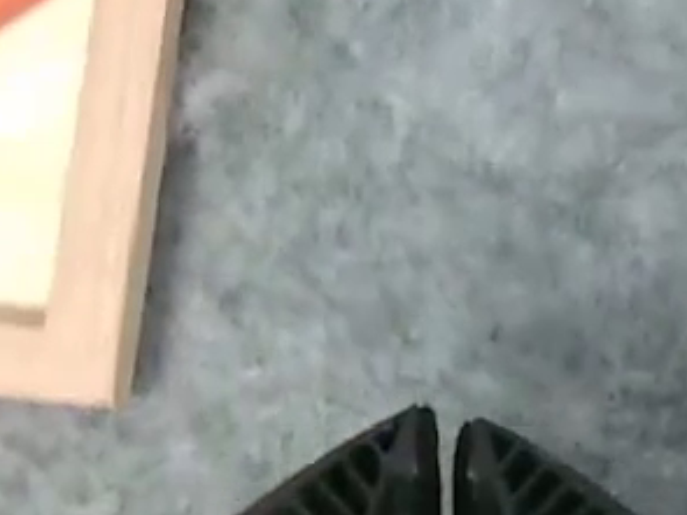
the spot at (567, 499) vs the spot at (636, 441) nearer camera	spot at (567, 499)
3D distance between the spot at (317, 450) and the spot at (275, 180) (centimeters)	4
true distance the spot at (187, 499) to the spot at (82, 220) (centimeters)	4
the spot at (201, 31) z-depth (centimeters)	16
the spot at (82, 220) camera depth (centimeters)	15
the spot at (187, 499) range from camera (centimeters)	15
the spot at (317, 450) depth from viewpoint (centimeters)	15
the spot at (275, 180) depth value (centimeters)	16
